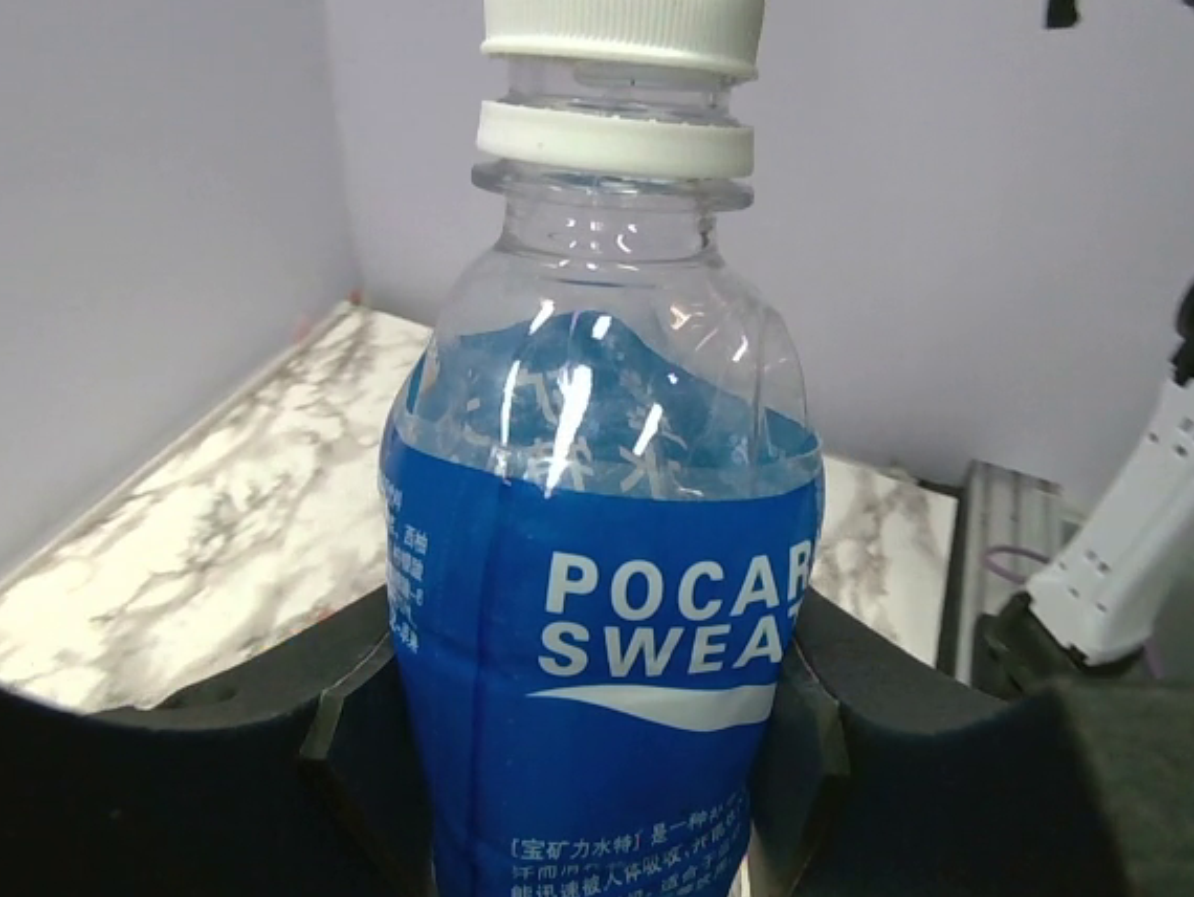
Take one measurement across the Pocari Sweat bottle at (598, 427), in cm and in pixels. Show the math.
Physical span ~ 4.8 cm
Endpoints: (388, 427), (809, 427)
Apparent span = 809 - 388 = 421 px
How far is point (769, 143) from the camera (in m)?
0.736
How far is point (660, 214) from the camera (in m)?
0.090
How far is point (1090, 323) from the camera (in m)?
0.742
